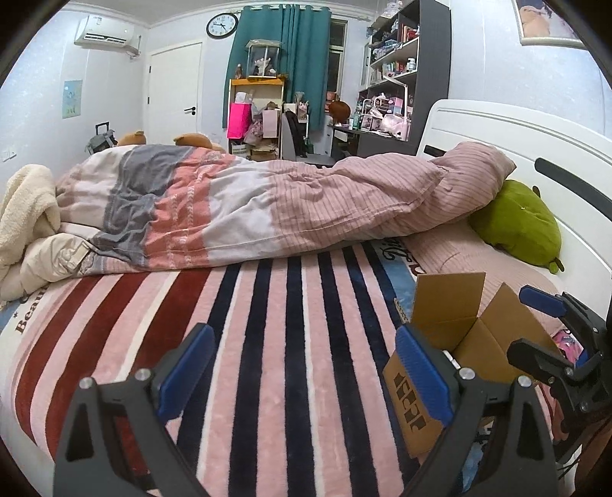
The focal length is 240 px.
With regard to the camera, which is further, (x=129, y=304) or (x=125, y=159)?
(x=125, y=159)

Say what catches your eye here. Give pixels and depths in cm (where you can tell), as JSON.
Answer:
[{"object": "striped blanket", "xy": [268, 382], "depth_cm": 29.3}, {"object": "green cushion", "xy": [516, 222]}, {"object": "white headboard", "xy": [536, 145]}, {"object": "bed", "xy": [291, 344], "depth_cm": 35.4}, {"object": "rumpled quilt", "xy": [268, 207], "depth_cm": 51.7}]

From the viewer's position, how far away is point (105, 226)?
44.6cm

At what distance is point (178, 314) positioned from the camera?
14.56 inches

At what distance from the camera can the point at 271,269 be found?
1.711 feet

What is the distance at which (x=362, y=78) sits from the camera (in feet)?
6.929

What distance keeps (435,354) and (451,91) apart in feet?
5.549

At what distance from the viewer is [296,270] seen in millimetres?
526

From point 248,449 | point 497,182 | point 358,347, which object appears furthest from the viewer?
point 497,182

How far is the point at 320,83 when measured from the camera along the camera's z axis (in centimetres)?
214.1

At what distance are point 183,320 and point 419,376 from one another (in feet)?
1.270

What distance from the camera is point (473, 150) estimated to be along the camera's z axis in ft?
1.525

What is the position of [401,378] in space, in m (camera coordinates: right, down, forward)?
(0.125, 0.156, 0.258)

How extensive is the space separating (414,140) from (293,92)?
5.588ft

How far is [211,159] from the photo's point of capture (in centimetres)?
64.5

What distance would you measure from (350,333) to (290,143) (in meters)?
1.768

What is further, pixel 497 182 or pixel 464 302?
pixel 497 182

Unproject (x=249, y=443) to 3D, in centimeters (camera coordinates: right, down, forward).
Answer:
(-6.7, 22.4, 21.3)
